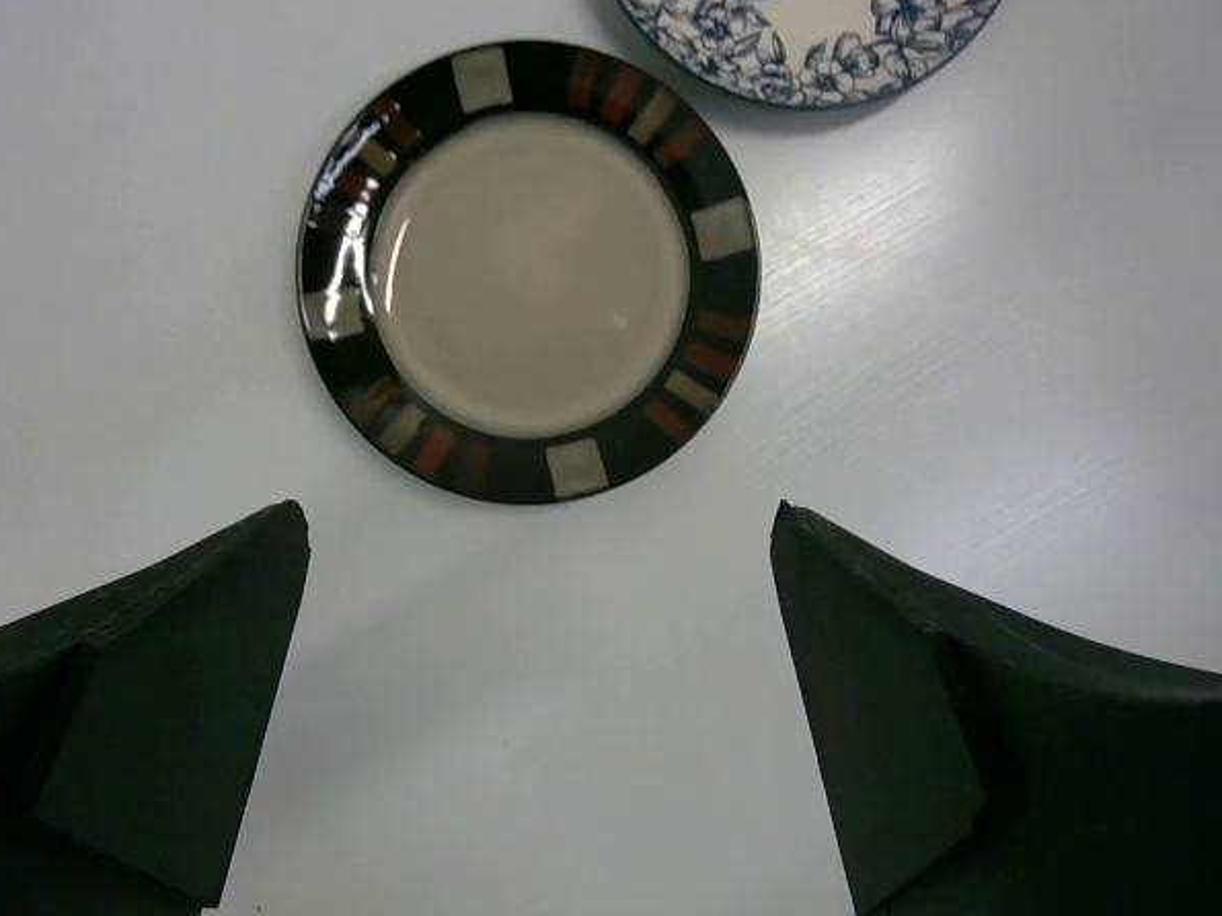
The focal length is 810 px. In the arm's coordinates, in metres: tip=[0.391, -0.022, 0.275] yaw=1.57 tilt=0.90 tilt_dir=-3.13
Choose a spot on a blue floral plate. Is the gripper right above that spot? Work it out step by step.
Blue floral plate: at (785, 17)
Spot straight below the gripper: (567, 476)
Offset right in the image ≈ 0.114 m
Offset up in the image ≈ 0.231 m
Image right, in the arm's axes = (cos(yaw), sin(yaw)) = (cos(1.57), sin(1.57)) = (0.001, 1.000)
Image up, in the arm's axes = (-sin(yaw), cos(yaw)) = (-1.000, 0.001)
Move = offset right × image right + offset up × image up = 0.114 × (0.001, 1.000) + 0.231 × (-1.000, 0.001) = (-0.231, 0.114) m
Goal = tip + move = (0.391, -0.022) + (-0.231, 0.114) = (0.160, 0.092) m
Length of the move = √((-0.231)² + 0.114²) = 0.258 m
Lined up (within 0.02 m)? 0.258 ≥ 0.02, so no
